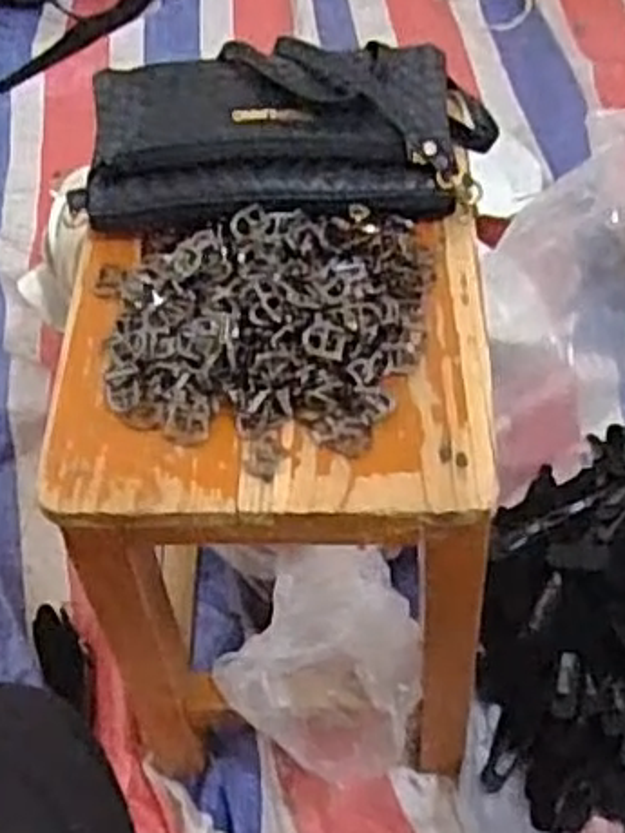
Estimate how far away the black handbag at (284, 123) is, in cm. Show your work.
Opposite edges: (94, 145), (496, 123)
True span ≈ 23.7 cm
Span in pixels = √((496 − 94)² + (145 − 123)²) = 403 px
Focal length ≈ 1090 px
Depth = focal length × true span / span in pixels = 1090 × 23.7 / 403 = 64.1 cm
